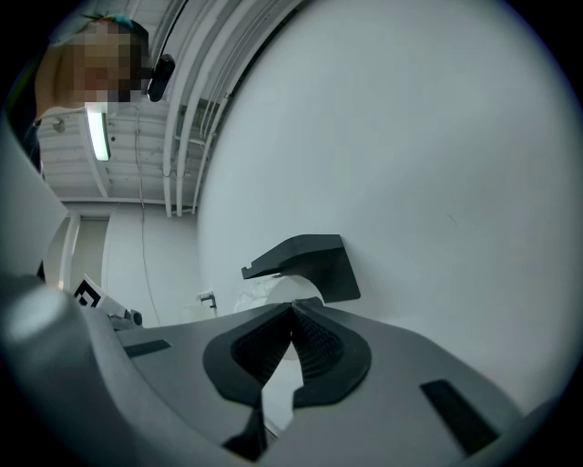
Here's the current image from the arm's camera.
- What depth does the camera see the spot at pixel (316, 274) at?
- 22.1 cm
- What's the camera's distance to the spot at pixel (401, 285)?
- 13.3 cm
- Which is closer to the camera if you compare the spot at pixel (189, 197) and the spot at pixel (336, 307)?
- The spot at pixel (336, 307)
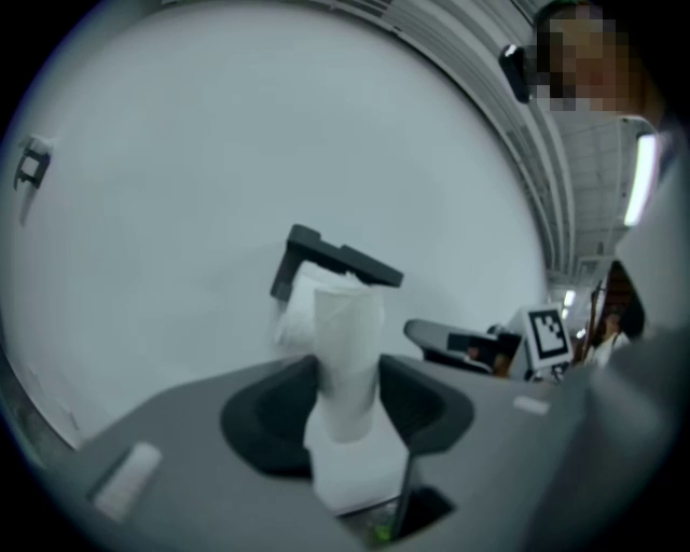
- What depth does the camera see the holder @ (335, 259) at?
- 19.7 cm
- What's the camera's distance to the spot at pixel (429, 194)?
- 37.6 cm
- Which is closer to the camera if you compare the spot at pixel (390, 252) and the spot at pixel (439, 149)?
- The spot at pixel (390, 252)
